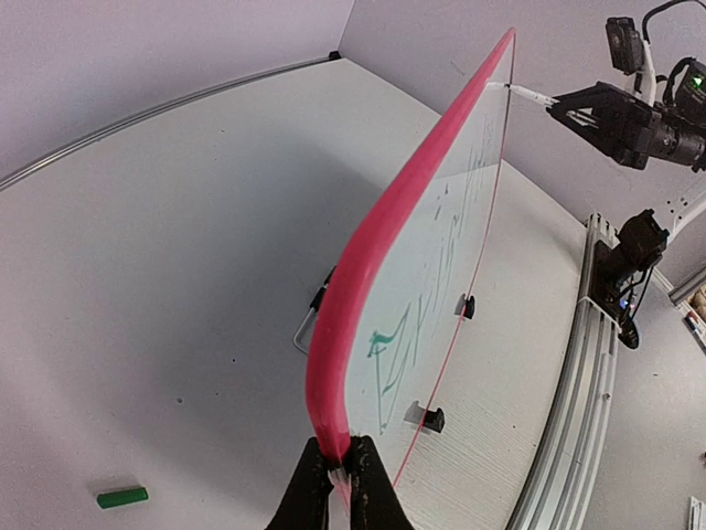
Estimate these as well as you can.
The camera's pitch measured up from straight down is 41 degrees.
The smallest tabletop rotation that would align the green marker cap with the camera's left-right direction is 26 degrees.
